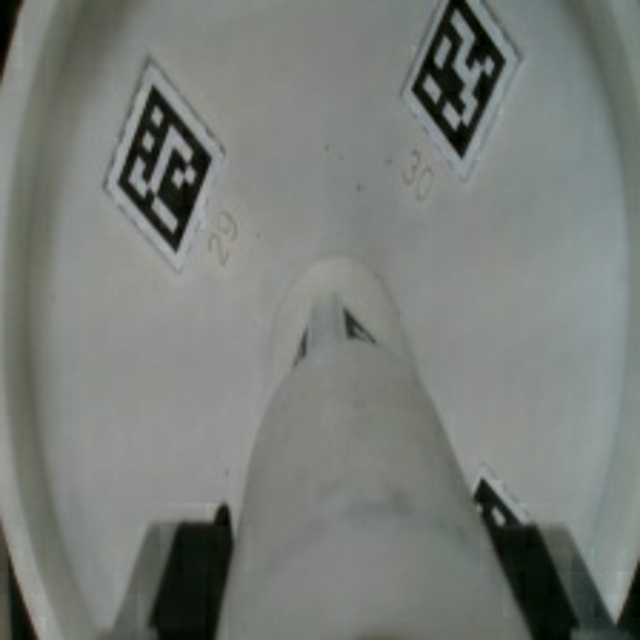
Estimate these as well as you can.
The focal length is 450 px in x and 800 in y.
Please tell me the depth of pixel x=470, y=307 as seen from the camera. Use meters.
0.146
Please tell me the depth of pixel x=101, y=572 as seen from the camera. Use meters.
0.151
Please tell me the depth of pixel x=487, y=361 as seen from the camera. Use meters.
0.149
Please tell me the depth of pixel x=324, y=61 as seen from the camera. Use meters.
0.133
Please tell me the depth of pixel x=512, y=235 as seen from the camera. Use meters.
0.143
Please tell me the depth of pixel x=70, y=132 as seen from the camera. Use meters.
0.132
